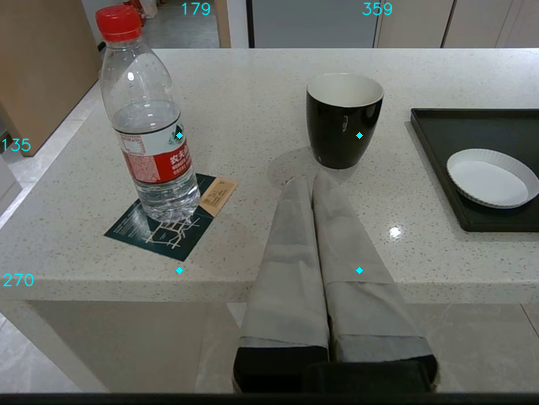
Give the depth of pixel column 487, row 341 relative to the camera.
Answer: Approx. 113.4 cm.
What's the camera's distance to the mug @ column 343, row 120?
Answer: Approx. 40.8 cm.
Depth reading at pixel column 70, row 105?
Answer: Approx. 210.8 cm.
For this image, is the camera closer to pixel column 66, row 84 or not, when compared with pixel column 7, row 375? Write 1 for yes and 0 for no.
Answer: 0
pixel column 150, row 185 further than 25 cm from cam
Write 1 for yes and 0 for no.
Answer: 1
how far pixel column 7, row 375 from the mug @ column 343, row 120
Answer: Approx. 122.8 cm.
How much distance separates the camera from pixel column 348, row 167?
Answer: Approx. 46.7 cm.
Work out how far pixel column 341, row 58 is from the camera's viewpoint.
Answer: Approx. 73.7 cm.
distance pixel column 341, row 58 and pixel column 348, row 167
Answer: Approx. 36.6 cm.
